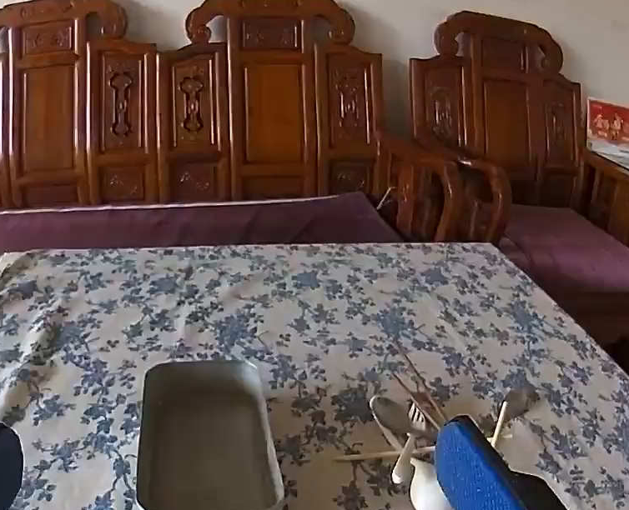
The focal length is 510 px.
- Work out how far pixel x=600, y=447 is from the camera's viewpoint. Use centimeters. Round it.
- 52 cm
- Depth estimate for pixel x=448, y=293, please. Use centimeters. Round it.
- 84 cm
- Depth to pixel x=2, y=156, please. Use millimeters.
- 1399 mm
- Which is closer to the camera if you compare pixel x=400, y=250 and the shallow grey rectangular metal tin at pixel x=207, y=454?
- the shallow grey rectangular metal tin at pixel x=207, y=454
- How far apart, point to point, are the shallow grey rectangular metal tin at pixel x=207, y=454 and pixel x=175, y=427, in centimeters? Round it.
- 5 cm
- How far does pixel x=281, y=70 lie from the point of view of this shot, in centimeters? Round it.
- 152 cm
